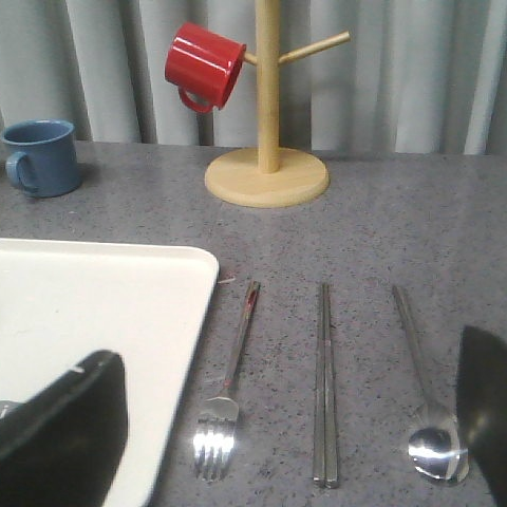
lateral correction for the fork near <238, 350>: Left.
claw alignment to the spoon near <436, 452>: Right by 3.4 in / down by 6.2 in.
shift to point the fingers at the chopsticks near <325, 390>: Right by 0.9 in / down by 5.8 in.
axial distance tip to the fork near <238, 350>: 9.1 in.
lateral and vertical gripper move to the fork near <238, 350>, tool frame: Left by 1.5 in / down by 5.4 in.
